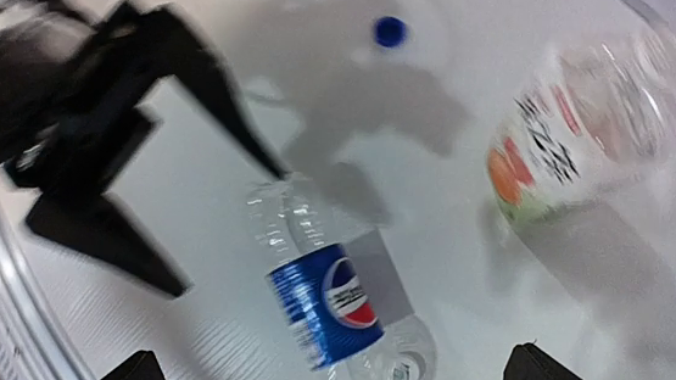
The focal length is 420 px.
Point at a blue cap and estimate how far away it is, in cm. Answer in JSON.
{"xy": [389, 31], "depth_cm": 39.2}
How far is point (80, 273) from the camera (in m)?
0.371
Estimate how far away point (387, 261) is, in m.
0.337
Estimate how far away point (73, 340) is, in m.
0.350
